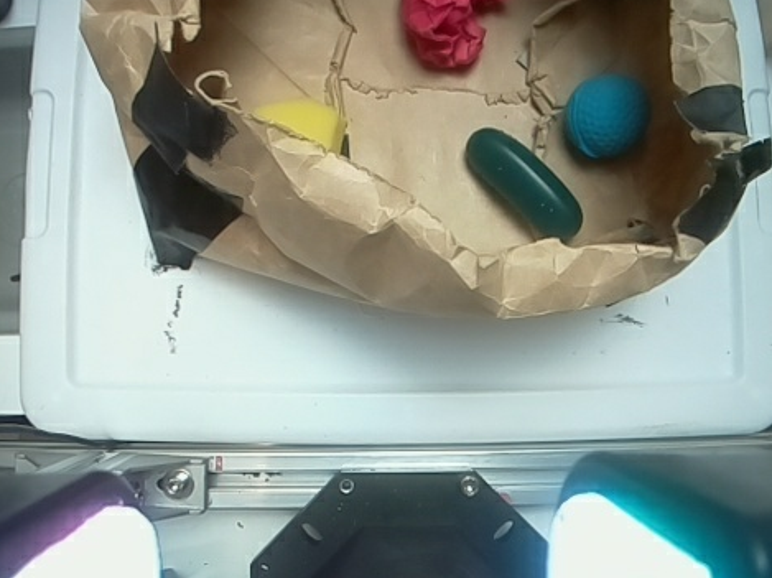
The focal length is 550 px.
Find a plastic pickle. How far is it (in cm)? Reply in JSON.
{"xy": [524, 183], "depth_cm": 26.5}
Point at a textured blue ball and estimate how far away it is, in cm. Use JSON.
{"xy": [606, 114], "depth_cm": 25.7}
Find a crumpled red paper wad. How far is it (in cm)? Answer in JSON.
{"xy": [450, 0], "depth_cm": 25.1}
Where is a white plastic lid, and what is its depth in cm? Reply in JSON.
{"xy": [397, 363], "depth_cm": 28.4}
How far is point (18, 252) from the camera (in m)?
0.30
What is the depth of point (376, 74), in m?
0.29
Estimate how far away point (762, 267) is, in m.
0.28
